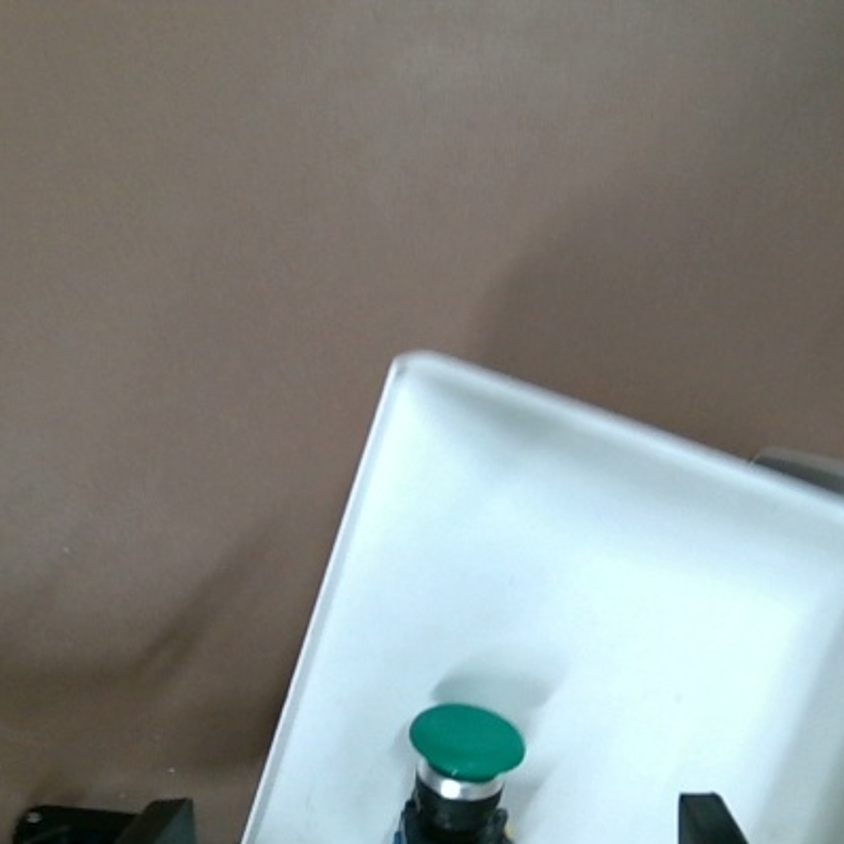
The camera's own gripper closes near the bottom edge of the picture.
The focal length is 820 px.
Question: The green-capped button: how far in front of the fingers, along the direction the hand points (cm)?
Answer: 10.2 centimetres

